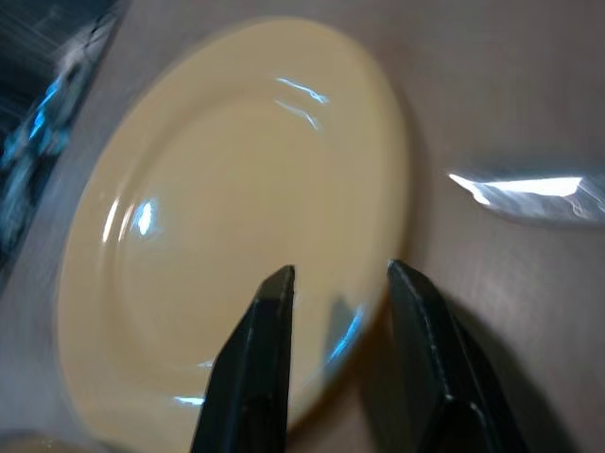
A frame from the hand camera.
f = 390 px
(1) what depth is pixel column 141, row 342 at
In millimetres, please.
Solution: 199
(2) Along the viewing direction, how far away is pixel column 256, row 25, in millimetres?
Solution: 207
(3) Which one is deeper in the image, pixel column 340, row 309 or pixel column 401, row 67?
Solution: pixel column 401, row 67
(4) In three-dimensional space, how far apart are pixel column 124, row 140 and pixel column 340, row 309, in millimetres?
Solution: 194
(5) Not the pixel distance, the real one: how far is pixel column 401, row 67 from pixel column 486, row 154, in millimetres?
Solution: 56
